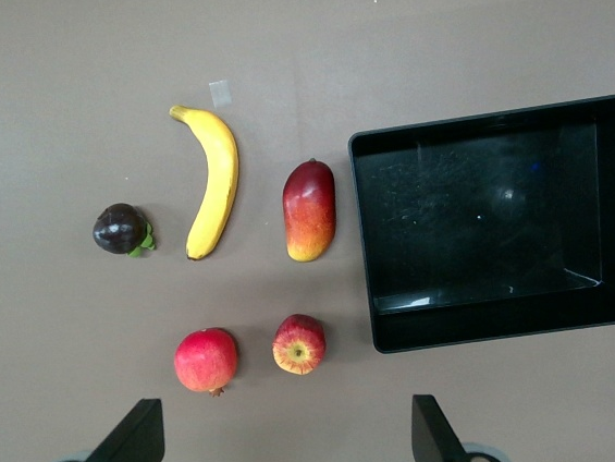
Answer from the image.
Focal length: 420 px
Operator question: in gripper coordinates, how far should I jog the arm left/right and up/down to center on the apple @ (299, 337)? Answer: The alignment correction needed for the apple @ (299, 337) in the end effector's frame is 1.1 centimetres to the left and 7.7 centimetres down.
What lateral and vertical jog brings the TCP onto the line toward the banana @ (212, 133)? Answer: Aligning the claw with the banana in the gripper frame takes 11.4 centimetres to the left and 16.7 centimetres up.
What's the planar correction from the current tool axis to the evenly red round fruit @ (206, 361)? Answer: The in-plane displacement from the gripper axis to the evenly red round fruit @ (206, 361) amounts to 12.6 centimetres to the left and 10.9 centimetres down.
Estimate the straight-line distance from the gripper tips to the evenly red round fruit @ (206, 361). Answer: Distance from the claw tips to the evenly red round fruit @ (206, 361) is estimated at 38.2 centimetres.
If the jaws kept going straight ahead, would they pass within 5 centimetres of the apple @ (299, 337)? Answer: no
